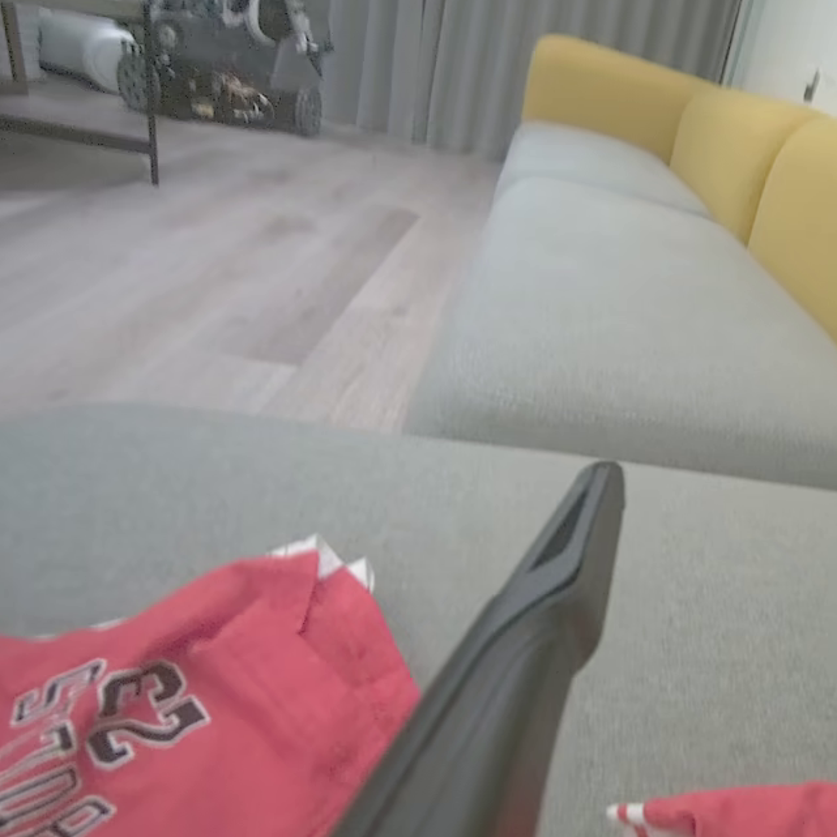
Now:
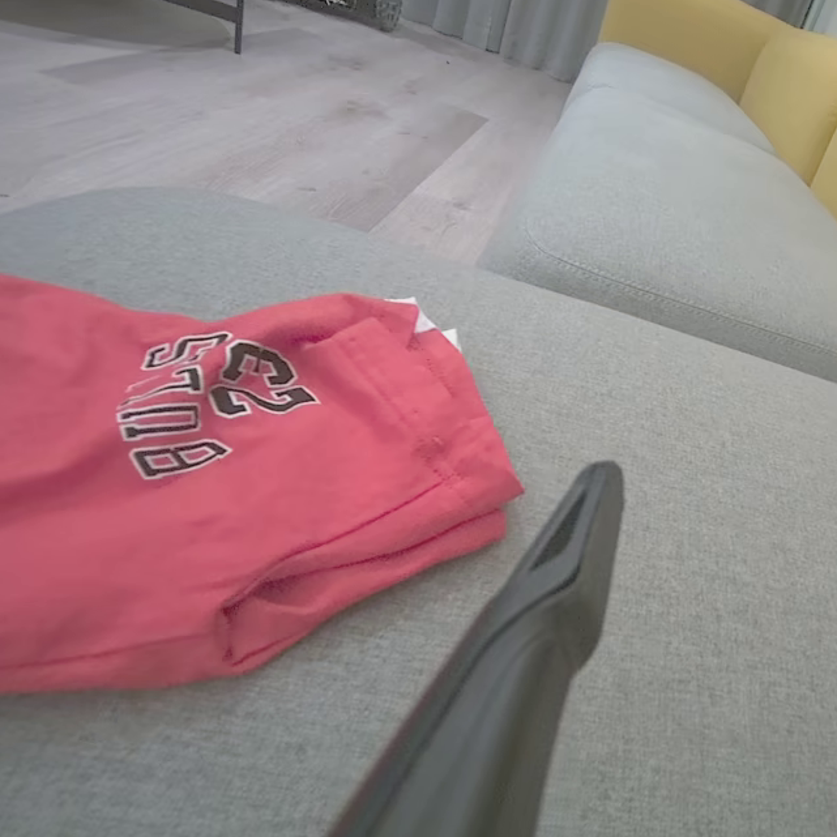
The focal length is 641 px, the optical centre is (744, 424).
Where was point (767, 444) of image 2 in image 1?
[717, 607]
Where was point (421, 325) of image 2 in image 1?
[325, 568]
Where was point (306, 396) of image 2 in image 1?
[195, 713]
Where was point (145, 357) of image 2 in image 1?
[13, 708]
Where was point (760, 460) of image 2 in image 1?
[711, 631]
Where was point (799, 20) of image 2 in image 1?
[717, 74]
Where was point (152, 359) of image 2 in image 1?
[21, 710]
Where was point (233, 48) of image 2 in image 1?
[150, 180]
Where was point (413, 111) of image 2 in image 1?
[342, 218]
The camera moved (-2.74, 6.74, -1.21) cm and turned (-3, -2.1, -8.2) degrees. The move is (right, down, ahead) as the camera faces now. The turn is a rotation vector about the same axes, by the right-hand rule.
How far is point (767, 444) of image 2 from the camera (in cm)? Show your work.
In image 1: (717, 607)
Lens distortion: small
Corrected for the turn = (717, 607) rotated by (3, 2.1, 8.2) degrees = (718, 567)
Parallax in y = 567 − 444 = 123 px
Pixels from centre = 567 − 424 = 143 px
Depth = (focal length × move down − pixels from centre × move ahead) ÷ parallax = (641 × 6.74 − 143 × (-1.21)) ÷ 123 = (4320.34 − (-173.03)) ÷ 123 = 4493.37 ÷ 123 = 36.5 cm
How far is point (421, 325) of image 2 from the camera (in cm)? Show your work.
In image 1: (325, 568)
Lens distortion: small
Corrected for the turn = (325, 568) rotated by (3, 2.1, 8.2) degrees = (348, 473)
Parallax in y = 473 − 325 = 148 px
Pixels from centre = 473 − 424 = 49 px
Depth = (focal length × move down − pixels from centre × move ahead) ÷ parallax = (641 × 6.74 − 49 × (-1.21)) ÷ 148 = (4320.34 − (-59.29)) ÷ 148 = 4379.63 ÷ 148 = 29.6 cm
